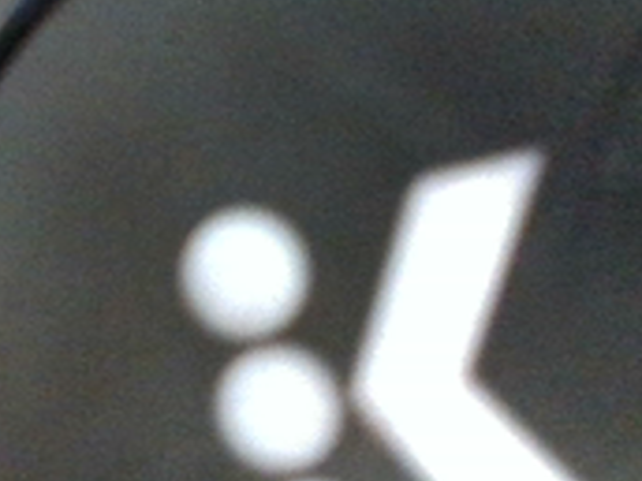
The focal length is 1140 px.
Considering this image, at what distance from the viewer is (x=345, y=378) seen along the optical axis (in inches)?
1.61

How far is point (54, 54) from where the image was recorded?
0.139 ft

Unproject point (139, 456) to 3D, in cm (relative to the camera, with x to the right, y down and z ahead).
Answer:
(-0.7, 0.8, 4.3)

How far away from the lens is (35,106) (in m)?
0.043

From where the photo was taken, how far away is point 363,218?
0.132 ft

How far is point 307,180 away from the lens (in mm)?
41

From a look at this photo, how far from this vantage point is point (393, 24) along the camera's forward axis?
1.55 inches

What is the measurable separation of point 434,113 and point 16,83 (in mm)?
16

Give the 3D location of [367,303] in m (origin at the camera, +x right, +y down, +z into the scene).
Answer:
(0.002, 0.002, 0.040)

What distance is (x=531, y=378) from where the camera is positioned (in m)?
0.039

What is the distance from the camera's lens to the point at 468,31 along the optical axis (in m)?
0.039

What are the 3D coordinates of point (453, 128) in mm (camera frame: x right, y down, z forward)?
(4, -4, 39)

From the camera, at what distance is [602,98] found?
3.8 cm

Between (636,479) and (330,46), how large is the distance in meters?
0.018
